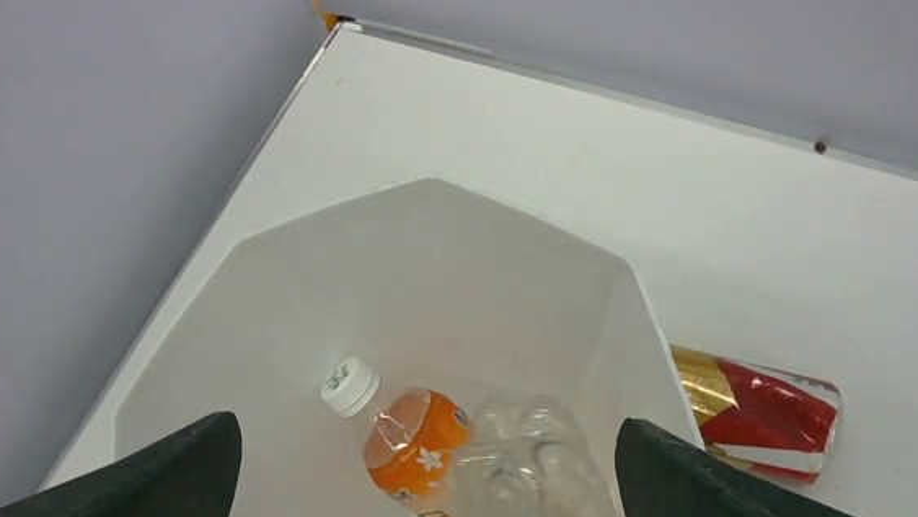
Query: I want to know how far the bottle located at 413,431 is from the camera. Report lengths in cm. A rough figure will do.
Result: 35
Query: What would you say the width of the white cap is? Report lengths in cm. A rough figure will do.
Result: 3
Query: The bottle located at 413,431 and the white cap located at 351,384: distance? Report lengths in cm. A rough figure will do.
Result: 4
